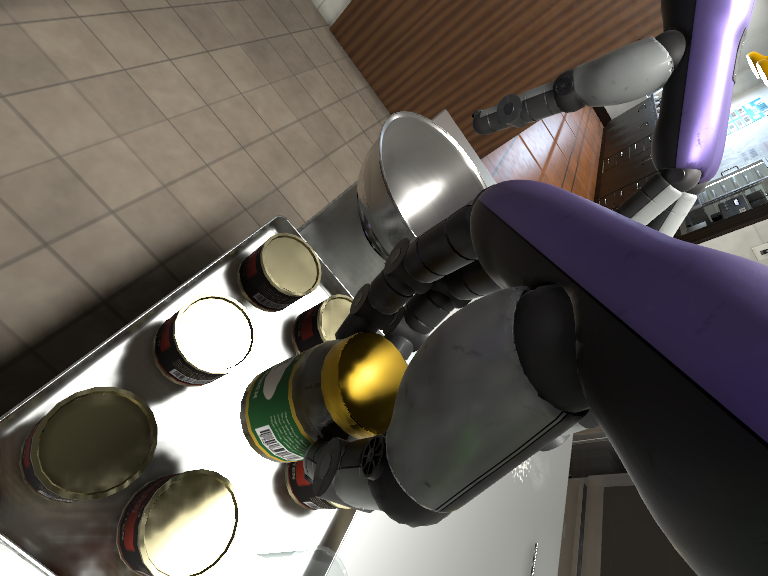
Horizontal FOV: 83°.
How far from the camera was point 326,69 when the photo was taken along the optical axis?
7.556 feet

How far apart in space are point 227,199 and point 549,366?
1.613 meters

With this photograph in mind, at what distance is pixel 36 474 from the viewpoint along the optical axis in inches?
10.22

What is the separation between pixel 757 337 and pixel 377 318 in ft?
0.754

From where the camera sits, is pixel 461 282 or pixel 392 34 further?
pixel 392 34

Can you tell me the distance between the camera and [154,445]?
1.009 feet

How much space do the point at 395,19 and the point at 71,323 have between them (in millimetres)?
2098

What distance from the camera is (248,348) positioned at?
1.271 ft

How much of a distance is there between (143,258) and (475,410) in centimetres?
138.3

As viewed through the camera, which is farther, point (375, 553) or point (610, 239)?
point (375, 553)

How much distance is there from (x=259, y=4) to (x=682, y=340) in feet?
8.358

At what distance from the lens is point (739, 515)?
7.4 cm

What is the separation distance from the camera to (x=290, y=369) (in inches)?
10.99

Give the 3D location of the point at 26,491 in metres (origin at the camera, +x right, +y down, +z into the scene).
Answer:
(-0.245, 0.139, 0.295)

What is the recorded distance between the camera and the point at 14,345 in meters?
1.010

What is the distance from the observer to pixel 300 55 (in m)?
2.188

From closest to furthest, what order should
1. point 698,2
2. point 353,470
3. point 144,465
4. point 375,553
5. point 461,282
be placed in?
point 353,470 → point 461,282 → point 144,465 → point 698,2 → point 375,553

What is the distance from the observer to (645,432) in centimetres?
8.9

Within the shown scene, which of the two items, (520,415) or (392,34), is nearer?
(520,415)

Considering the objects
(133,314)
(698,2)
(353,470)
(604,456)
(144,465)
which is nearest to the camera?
(353,470)

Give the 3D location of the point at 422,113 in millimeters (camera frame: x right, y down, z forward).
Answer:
(223, -1013, 2496)

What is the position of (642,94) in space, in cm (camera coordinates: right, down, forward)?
(22.7, -17.0, 37.8)

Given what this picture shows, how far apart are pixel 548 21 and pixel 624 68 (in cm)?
203.5
